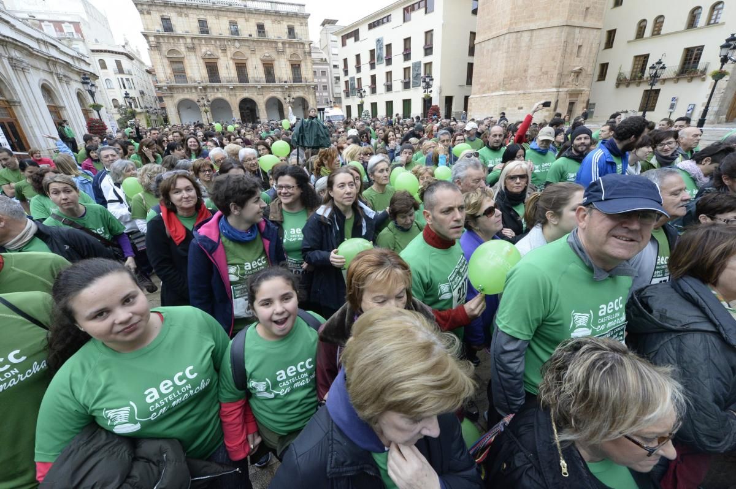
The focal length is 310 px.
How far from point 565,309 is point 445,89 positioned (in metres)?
32.5

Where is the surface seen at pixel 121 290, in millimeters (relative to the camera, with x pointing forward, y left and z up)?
(1460, 1168, -220)

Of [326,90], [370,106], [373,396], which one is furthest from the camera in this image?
[326,90]

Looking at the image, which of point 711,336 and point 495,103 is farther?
point 495,103

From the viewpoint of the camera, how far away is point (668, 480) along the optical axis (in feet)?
5.53

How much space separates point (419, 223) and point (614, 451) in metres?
2.45

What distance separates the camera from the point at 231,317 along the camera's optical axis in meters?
2.79

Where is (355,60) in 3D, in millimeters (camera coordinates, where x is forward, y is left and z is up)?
(39406, 1610, 23594)

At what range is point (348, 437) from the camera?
45.4 inches

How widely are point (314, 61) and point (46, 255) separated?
67.0 meters

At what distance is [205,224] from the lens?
2.57 meters

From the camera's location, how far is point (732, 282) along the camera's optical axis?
57.9 inches

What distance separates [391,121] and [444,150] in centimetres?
2057

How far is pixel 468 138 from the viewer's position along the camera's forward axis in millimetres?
8148

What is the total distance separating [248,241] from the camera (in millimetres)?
2658

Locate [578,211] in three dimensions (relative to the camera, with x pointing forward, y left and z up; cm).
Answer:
(164, -112, 18)

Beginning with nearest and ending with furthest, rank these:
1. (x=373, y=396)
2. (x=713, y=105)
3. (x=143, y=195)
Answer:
(x=373, y=396) → (x=143, y=195) → (x=713, y=105)

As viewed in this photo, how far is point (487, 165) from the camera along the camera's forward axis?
590cm

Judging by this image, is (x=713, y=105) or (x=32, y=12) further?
(x=32, y=12)

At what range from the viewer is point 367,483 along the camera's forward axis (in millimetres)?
1216

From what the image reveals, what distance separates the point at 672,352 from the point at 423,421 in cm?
129

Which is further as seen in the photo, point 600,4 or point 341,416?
point 600,4

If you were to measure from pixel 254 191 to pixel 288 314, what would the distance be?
3.94ft
